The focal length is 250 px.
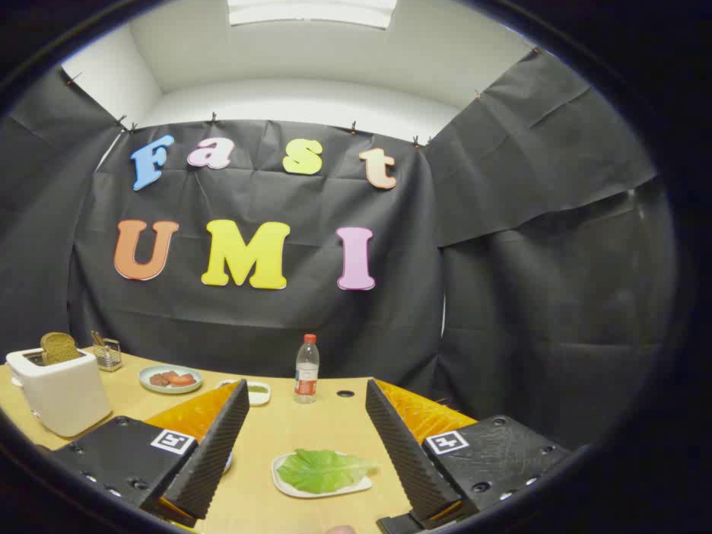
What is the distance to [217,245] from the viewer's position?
2.978ft

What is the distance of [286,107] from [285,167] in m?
0.58

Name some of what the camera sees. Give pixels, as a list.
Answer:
- tray (287, 487)

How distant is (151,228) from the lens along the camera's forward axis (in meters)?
0.80

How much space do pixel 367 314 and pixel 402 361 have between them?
1.004 feet

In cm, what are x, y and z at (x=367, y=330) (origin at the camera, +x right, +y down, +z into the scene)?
(5.4, 31.9, 104.9)

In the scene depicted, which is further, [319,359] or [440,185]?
[440,185]

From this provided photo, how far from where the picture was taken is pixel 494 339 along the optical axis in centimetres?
78.3

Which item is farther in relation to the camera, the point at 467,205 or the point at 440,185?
the point at 440,185

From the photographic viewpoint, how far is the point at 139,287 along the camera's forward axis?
2.392 feet

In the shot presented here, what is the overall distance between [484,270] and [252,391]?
961mm

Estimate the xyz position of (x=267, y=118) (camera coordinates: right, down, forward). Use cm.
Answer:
(-45.7, -98.3, 107.6)

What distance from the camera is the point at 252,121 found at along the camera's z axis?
1.03 m

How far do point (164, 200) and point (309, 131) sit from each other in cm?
85.5

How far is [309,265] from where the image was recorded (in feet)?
3.35

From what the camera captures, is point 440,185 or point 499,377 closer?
point 499,377

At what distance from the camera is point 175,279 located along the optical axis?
0.81 m

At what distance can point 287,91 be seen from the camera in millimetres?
1191
